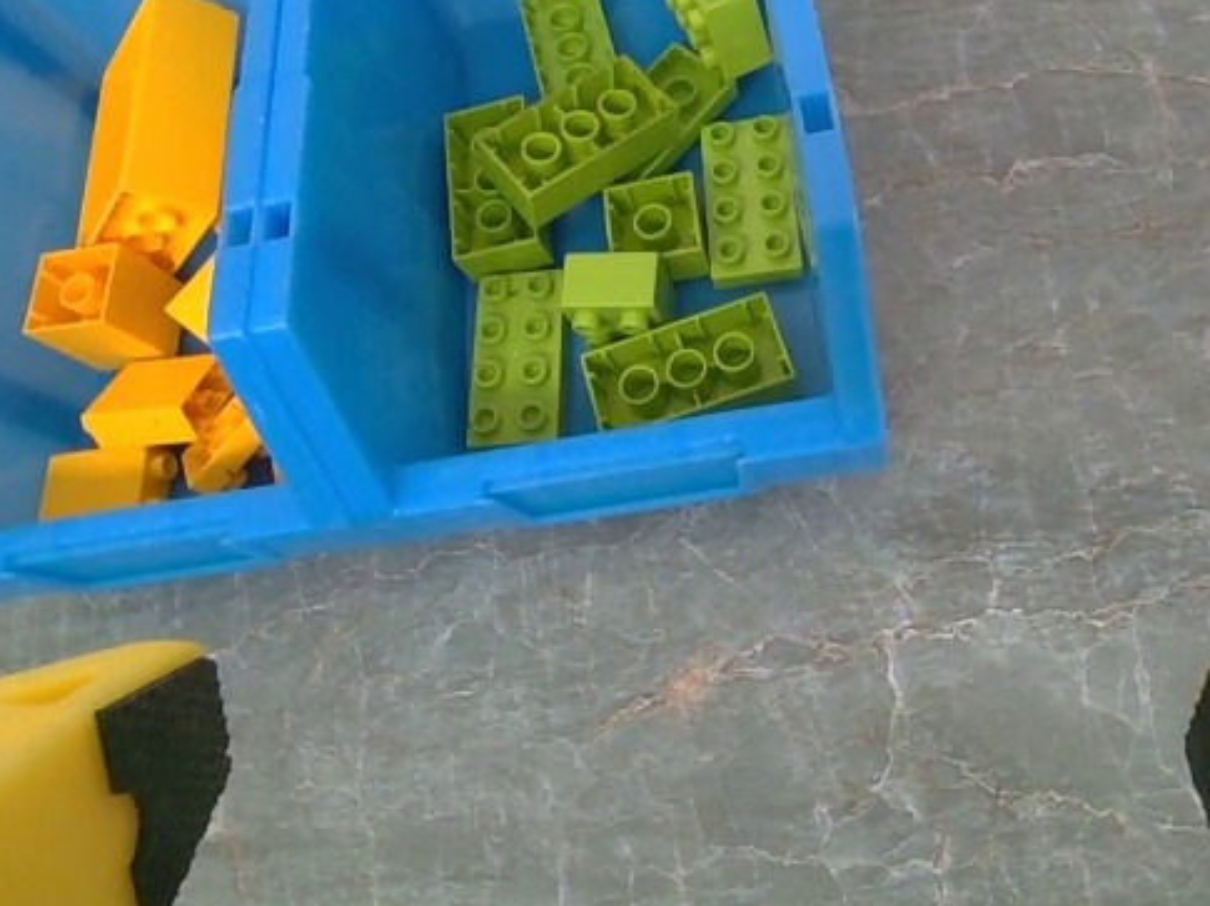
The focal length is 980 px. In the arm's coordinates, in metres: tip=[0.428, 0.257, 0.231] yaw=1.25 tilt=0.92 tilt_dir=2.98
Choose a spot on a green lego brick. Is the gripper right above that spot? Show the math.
Green lego brick: at (724, 355)
Spot straight below the gripper: (849, 754)
Error right in the picture ≈ -0.032 m
Error up in the picture ≈ 0.119 m
Picture right, in the arm's axes = (cos(yaw), sin(yaw)) = (cos(1.25), sin(1.25)) = (0.315, 0.949)
Picture up, in the arm's axes = (-sin(yaw), cos(yaw)) = (-0.949, 0.315)
Move = error right × picture right + error up × picture up = -0.032 × (0.315, 0.949) + 0.119 × (-0.949, 0.315) = (-0.123, 0.007) m
New position = tip + move = (0.428, 0.257) + (-0.123, 0.007) = (0.305, 0.264) m
Length of the move = √((-0.123)² + 0.007²) = 0.123 m
Lined up (within 0.02 m)? 0.123 ≥ 0.02, so no
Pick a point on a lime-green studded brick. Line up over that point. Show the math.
Lime-green studded brick: at (652, 215)
Spot straight below the gripper: (849, 754)
Error right in the picture ≈ -0.057 m
Error up in the picture ≈ 0.171 m
Picture right, in the arm's axes = (cos(yaw), sin(yaw)) = (cos(1.25), sin(1.25)) = (0.315, 0.949)
Picture up, in the arm's axes = (-sin(yaw), cos(yaw)) = (-0.949, 0.315)
Move = error right × picture right + error up × picture up = -0.057 × (0.315, 0.949) + 0.171 × (-0.949, 0.315) = (-0.180, 0.000) m
New position = tip + move = (0.428, 0.257) + (-0.180, 0.000) = (0.248, 0.257) m
Length of the move = √((-0.180)² + 0.000²) = 0.180 m
Lined up before moving (within 0.02 m)? 0.180 ≥ 0.02, so no
